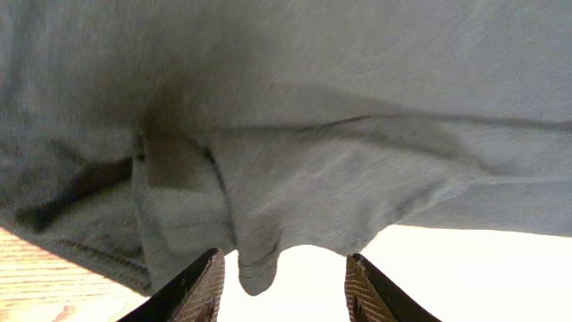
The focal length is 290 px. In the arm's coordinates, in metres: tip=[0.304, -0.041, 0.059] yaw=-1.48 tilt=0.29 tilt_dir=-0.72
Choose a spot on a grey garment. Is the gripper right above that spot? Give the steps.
Grey garment: pixel (259, 126)
Going straight down, the gripper lands at: (259, 194)
Gap right in the image ≈ 0.001 m
Gap up in the image ≈ 0.035 m
Image right, in the arm's axes = (cos(yaw), sin(yaw)) = (cos(-1.48), sin(-1.48)) = (0.091, -0.996)
Image up, in the arm's axes = (-sin(yaw), cos(yaw)) = (0.996, 0.091)
Move = gap right × image right + gap up × image up = 0.001 × (0.091, -0.996) + 0.035 × (0.996, 0.091) = (0.035, 0.002) m
Goal = tip + move = (0.304, -0.041) + (0.035, 0.002) = (0.339, -0.039) m
Length of the move = √(0.035² + 0.002²) = 0.035 m
Lined up (within 0.02 m)? 0.035 ≥ 0.02, so no
